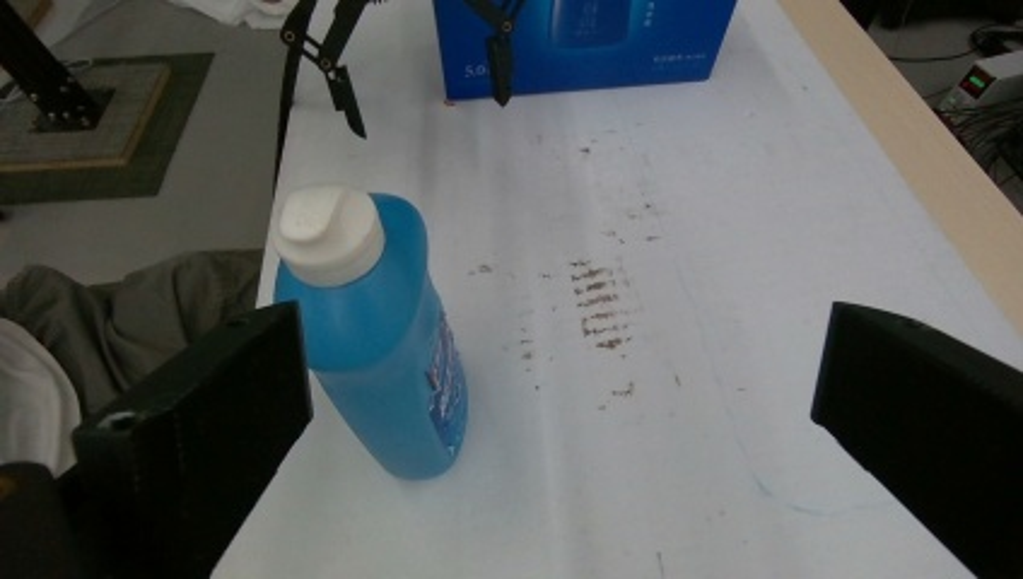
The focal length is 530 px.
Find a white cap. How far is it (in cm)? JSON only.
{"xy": [324, 232], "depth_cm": 15.1}
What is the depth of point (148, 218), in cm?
128.7
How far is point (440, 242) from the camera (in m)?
0.395
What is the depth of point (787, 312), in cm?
35.4
